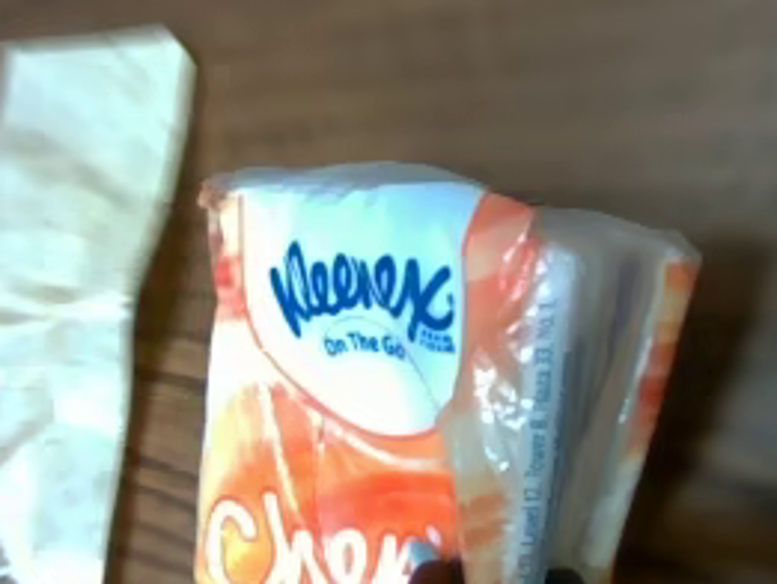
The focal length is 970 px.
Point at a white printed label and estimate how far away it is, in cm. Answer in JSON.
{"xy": [352, 251], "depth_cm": 10.1}
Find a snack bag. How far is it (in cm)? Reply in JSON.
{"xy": [445, 332], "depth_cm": 9.5}
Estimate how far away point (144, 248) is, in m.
0.15
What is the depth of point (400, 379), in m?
0.10
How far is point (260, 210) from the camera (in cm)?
10.8
